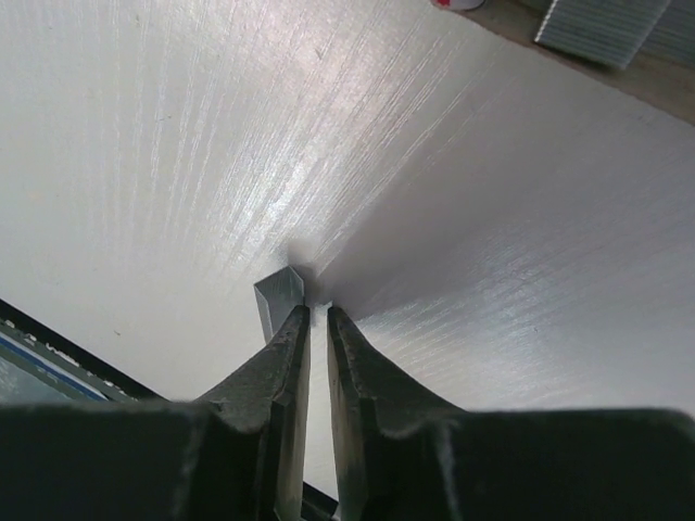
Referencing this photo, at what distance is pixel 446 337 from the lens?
0.14 metres

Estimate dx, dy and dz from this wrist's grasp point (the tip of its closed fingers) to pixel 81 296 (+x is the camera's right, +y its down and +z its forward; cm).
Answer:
(-12.5, 0.1, 7.9)

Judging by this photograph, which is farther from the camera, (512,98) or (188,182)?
(188,182)

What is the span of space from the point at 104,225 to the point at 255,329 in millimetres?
67

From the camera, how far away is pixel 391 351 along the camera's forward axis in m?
0.15

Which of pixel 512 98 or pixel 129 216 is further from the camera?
pixel 129 216

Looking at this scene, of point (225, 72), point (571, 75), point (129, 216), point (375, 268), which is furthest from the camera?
point (129, 216)

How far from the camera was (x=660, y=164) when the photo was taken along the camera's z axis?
0.256ft

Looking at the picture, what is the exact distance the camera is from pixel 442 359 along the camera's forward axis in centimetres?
14.6

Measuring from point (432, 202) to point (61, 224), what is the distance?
0.492 feet

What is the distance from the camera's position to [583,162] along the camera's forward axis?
0.271ft

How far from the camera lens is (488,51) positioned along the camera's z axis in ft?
0.25

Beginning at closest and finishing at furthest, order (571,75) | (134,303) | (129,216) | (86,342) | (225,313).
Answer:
(571,75) < (129,216) < (225,313) < (134,303) < (86,342)

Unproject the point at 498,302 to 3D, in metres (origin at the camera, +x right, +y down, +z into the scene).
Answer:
(0.037, 0.010, 0.117)

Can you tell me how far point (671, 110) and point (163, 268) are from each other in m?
0.16

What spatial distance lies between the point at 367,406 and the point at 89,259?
0.543 ft

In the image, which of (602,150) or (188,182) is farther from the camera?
(188,182)

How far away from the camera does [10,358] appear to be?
397 mm

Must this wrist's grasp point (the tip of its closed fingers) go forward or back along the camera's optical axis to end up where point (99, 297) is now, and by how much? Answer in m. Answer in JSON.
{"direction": "forward", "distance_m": 0.071}

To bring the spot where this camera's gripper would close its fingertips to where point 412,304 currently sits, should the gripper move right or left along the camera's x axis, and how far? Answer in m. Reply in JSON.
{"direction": "right", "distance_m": 0.027}

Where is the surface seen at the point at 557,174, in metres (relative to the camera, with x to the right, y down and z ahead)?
(0.038, -0.016, 0.086)

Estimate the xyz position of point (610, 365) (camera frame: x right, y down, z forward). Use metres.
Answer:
(0.065, 0.026, 0.118)

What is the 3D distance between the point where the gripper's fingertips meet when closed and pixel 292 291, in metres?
0.01

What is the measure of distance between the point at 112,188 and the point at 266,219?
0.187 ft

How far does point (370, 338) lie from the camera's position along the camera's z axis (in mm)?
153

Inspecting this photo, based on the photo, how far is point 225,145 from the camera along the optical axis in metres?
0.11
